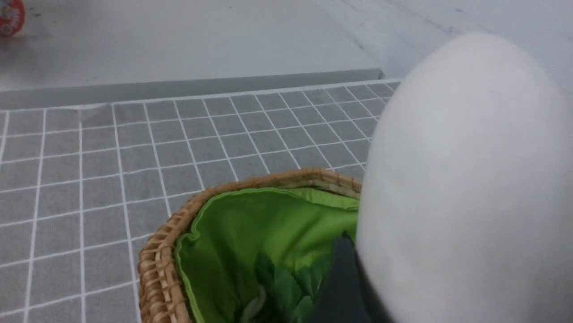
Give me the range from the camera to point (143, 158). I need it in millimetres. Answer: 526 millimetres
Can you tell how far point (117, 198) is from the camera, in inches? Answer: 18.3 inches
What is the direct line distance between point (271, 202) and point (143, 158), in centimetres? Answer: 29.4 centimetres
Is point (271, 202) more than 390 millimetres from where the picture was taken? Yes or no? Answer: No
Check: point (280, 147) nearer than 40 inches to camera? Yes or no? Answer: Yes
